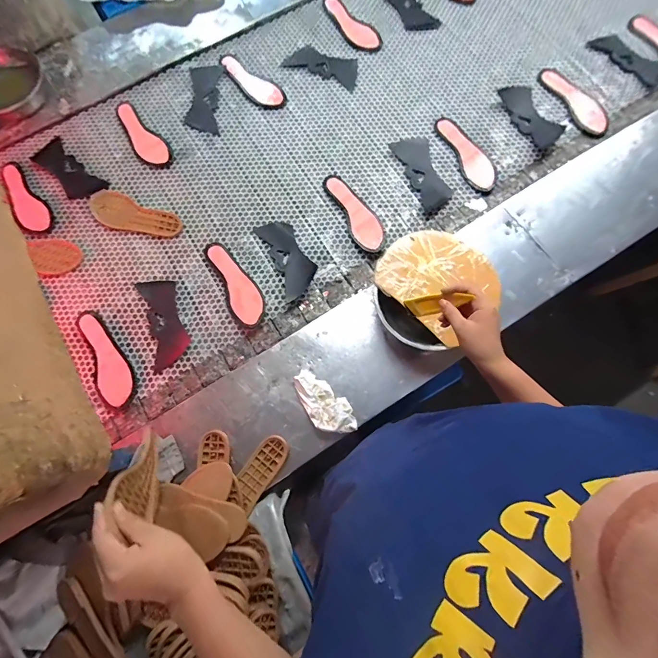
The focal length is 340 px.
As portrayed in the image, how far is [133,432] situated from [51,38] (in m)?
1.075

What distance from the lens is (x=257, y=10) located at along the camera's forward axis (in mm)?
993

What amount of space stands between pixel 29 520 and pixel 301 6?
1.367 meters

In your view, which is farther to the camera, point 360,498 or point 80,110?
point 80,110

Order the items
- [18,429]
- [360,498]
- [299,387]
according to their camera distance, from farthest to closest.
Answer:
1. [299,387]
2. [18,429]
3. [360,498]

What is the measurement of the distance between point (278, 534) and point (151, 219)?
75.2 cm

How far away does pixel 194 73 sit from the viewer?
3.095 ft

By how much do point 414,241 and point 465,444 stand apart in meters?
0.494

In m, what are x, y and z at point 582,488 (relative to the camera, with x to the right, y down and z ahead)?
(0.162, 0.102, 0.219)

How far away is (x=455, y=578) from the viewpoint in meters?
0.201

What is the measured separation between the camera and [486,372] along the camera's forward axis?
1.554 feet

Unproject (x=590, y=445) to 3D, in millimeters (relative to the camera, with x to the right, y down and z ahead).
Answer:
(191, 85, 251)

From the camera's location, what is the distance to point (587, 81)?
2.994ft

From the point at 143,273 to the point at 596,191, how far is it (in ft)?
3.515

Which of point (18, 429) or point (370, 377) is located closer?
point (18, 429)

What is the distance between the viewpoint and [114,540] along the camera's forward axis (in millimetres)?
351

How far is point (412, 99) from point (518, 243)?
1.629 feet

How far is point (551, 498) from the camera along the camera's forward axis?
220mm

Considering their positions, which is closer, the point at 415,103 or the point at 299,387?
the point at 299,387

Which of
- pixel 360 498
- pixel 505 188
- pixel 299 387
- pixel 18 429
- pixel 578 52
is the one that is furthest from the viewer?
pixel 578 52

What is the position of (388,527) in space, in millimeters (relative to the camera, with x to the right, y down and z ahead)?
(43, 145, 251)

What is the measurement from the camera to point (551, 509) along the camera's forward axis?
21.2 centimetres

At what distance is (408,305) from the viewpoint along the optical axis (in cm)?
58.8
